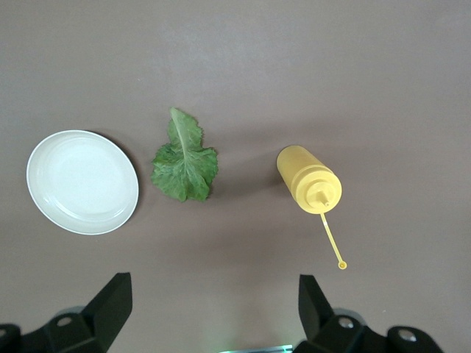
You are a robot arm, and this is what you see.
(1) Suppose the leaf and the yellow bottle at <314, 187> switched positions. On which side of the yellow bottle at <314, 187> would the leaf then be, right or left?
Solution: right
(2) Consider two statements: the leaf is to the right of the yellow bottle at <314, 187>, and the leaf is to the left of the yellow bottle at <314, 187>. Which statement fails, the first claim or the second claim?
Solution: the first claim
